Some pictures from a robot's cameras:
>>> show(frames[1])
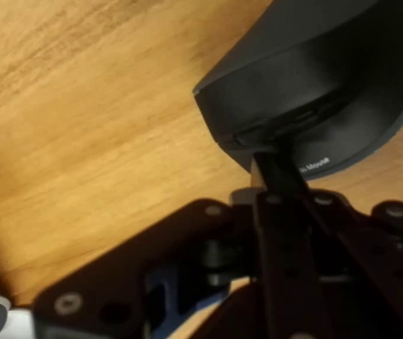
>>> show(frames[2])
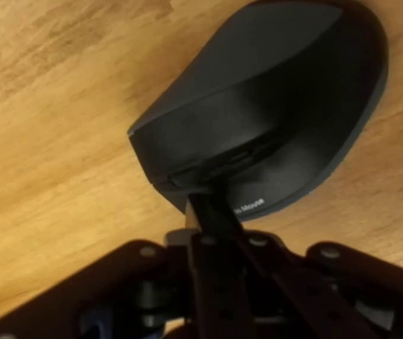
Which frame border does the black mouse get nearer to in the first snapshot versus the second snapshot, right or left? right
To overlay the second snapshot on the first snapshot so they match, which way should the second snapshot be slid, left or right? right
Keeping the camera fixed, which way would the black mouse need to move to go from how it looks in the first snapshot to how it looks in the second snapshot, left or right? left
